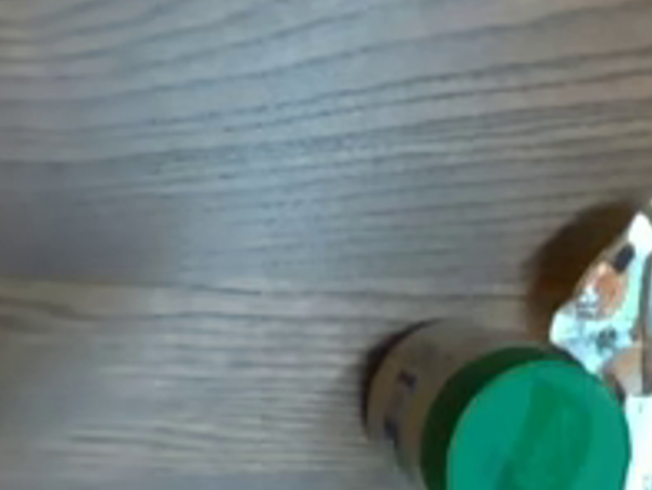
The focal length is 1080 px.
Please determine how far apart the spot at pixel (x=163, y=74) and the spot at pixel (x=544, y=31) are. In m, please.
Approx. 0.149 m.
Please determine how far apart the spot at pixel (x=408, y=279) and the spot at pixel (x=160, y=48) are. In m, please.
Approx. 0.125 m.
Please determine how far apart the spot at pixel (x=47, y=279) and the spot at pixel (x=77, y=451) are. In m, please.
Approx. 0.062 m.
I'd like the distance from the camera to the spot at pixel (x=160, y=48). In m, please.
Approx. 0.380 m.
Along the viewing direction, how far away is the spot at pixel (x=544, y=31)? In m, please.
Approx. 0.418 m.
Let me know the depth of the spot at pixel (x=47, y=279). In m, please.
Approx. 0.376 m.
What's the depth of the spot at pixel (x=77, y=451) in this frame? In m, please.
Approx. 0.383 m.
Depth reading at the spot at pixel (x=408, y=279)? In m, please.
Approx. 0.410 m.
